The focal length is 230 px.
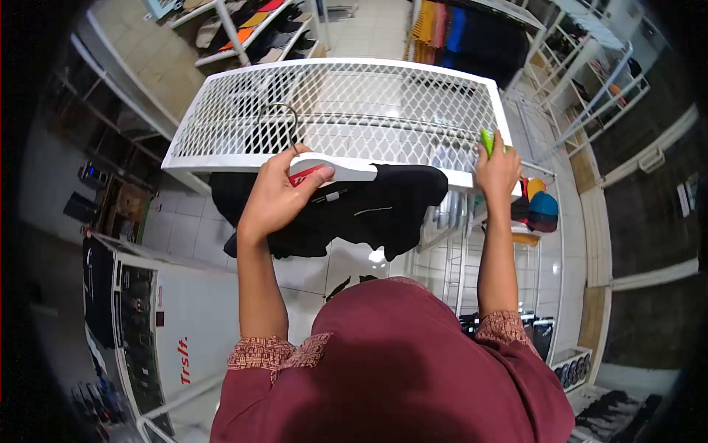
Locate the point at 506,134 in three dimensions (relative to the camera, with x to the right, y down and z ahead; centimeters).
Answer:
(35.2, -21.6, 46.5)

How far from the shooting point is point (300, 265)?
4.571ft

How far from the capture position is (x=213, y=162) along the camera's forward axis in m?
0.42

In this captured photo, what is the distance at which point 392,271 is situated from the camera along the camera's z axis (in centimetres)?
145.4

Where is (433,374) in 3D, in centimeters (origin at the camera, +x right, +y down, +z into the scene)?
(7.0, 16.1, 19.0)

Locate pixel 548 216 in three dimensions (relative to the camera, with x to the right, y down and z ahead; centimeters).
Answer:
(89.3, -1.6, 85.7)

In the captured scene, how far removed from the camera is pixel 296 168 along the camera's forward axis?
0.28 m

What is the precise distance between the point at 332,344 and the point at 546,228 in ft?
3.63

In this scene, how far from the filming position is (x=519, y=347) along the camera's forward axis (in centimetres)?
22.9

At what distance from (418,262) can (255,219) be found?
4.313 ft

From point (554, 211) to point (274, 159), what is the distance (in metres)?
1.20

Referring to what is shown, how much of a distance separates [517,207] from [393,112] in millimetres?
719

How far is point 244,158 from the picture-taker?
44.6 centimetres

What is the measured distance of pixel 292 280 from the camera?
4.513 ft

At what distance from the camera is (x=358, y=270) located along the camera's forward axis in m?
1.40

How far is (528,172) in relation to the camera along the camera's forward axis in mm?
1552
